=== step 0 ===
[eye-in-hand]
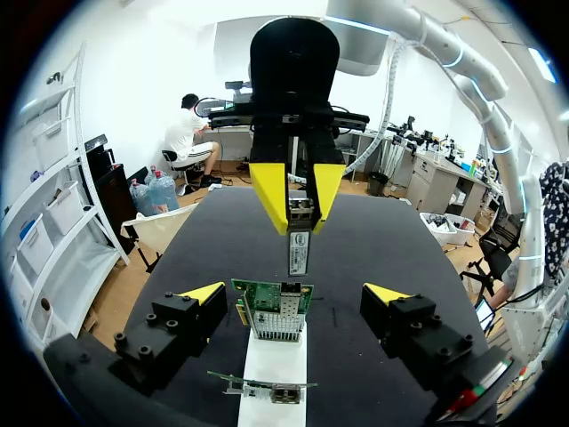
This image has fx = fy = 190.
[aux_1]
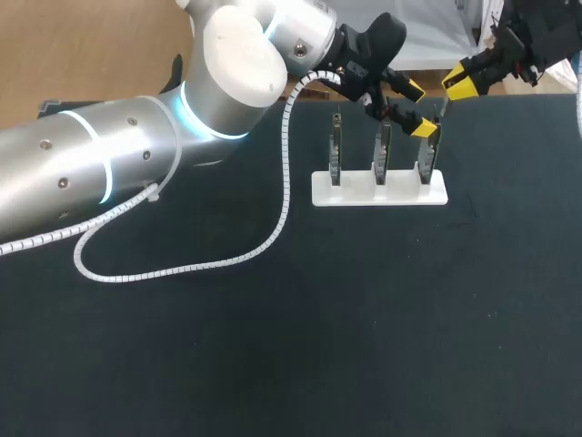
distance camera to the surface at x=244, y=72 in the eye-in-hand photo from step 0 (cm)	211.8
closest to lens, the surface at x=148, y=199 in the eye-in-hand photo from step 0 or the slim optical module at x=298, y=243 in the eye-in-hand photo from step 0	slim optical module at x=298, y=243 in the eye-in-hand photo from step 0
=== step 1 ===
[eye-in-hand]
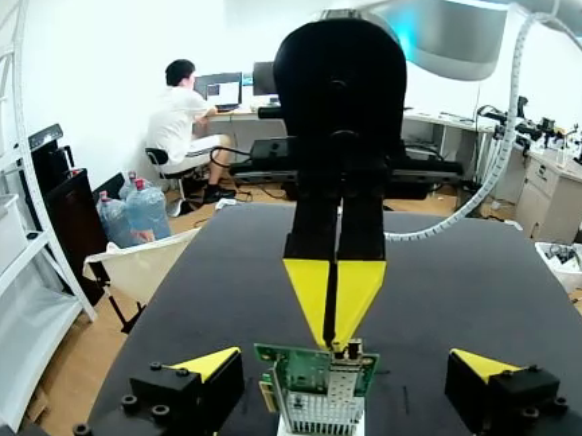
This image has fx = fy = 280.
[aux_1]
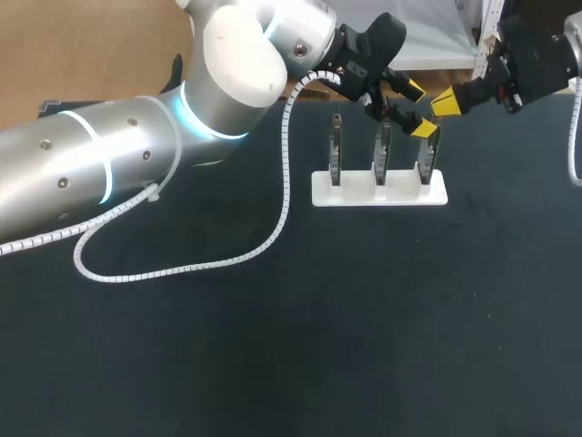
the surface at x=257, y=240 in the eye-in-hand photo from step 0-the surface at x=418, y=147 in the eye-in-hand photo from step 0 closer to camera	surface at x=257, y=240 in the eye-in-hand photo from step 0
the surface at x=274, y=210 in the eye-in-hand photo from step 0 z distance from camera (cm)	11.9
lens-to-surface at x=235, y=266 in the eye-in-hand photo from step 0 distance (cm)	33.2
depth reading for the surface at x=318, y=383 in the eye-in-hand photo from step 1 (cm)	13.1
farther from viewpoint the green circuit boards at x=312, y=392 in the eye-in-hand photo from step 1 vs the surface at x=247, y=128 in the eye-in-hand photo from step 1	surface at x=247, y=128 in the eye-in-hand photo from step 1
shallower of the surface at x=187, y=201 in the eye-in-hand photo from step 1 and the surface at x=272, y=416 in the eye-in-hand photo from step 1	surface at x=272, y=416 in the eye-in-hand photo from step 1
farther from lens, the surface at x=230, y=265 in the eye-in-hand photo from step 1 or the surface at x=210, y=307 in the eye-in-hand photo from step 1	surface at x=230, y=265 in the eye-in-hand photo from step 1
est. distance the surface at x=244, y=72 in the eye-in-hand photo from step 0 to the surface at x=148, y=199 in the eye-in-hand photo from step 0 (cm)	223.4
